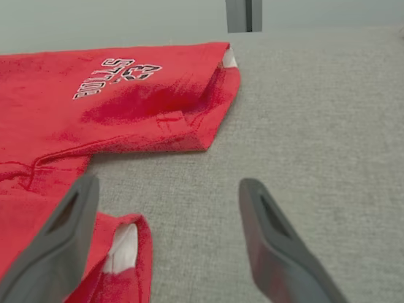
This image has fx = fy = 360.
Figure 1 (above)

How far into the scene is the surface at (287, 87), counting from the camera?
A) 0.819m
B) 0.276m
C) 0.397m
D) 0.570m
B
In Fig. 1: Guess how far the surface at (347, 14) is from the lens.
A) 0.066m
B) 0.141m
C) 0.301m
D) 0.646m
D
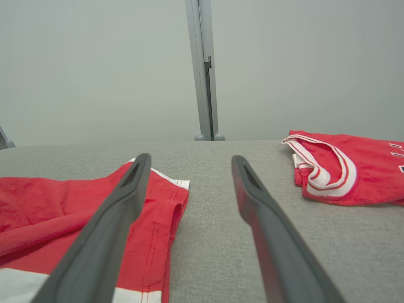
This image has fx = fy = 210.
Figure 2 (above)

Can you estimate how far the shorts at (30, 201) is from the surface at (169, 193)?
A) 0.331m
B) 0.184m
B
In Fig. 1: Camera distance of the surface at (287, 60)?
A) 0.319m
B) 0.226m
A
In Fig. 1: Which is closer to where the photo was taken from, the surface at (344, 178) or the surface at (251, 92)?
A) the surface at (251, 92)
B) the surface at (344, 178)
B
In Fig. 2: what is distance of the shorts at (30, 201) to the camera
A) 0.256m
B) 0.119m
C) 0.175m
A
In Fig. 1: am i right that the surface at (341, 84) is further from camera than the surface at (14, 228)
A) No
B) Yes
B
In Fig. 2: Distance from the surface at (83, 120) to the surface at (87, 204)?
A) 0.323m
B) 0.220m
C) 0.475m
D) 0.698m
D
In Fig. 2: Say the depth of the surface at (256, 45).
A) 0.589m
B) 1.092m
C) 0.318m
A
